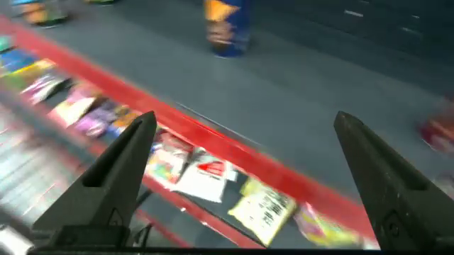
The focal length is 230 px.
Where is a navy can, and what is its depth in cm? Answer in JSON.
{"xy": [227, 28], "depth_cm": 39.2}
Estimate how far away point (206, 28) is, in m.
0.51
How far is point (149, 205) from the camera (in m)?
1.08
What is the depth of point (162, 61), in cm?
42.4
